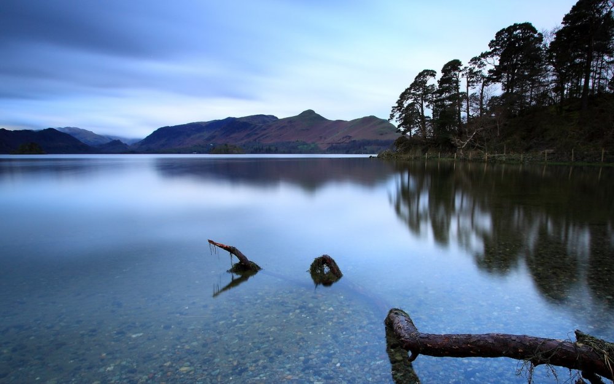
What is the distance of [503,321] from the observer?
16.6ft

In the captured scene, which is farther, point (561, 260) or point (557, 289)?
point (561, 260)

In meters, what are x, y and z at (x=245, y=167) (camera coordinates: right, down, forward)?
(-10.47, -4.17, 55.16)

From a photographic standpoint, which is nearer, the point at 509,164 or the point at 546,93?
the point at 509,164

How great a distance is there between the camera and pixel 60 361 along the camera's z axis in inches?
164

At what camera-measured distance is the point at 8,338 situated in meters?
4.64

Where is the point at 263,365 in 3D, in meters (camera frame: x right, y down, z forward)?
(-0.55, 2.17, 4.08)

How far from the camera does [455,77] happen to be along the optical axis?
2404 inches

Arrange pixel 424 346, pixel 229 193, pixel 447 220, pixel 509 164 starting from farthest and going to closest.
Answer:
pixel 509 164 → pixel 229 193 → pixel 447 220 → pixel 424 346

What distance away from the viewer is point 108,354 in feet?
14.1

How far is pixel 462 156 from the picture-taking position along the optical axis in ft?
181

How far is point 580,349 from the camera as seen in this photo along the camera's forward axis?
3197 mm

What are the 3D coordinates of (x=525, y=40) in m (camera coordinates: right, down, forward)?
(35.01, -24.16, 52.00)

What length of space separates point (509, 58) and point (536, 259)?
58.9m

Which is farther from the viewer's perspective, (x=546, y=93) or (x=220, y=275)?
(x=546, y=93)

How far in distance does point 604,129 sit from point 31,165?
8946 cm

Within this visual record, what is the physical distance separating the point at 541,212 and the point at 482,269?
8509 millimetres

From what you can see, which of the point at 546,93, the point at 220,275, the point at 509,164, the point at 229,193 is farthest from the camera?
the point at 546,93

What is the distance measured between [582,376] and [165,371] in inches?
183

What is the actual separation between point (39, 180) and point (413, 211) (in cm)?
3374

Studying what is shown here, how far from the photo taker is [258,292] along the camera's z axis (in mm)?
6344

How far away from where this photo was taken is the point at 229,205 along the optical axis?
16.9 m

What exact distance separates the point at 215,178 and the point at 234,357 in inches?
1203
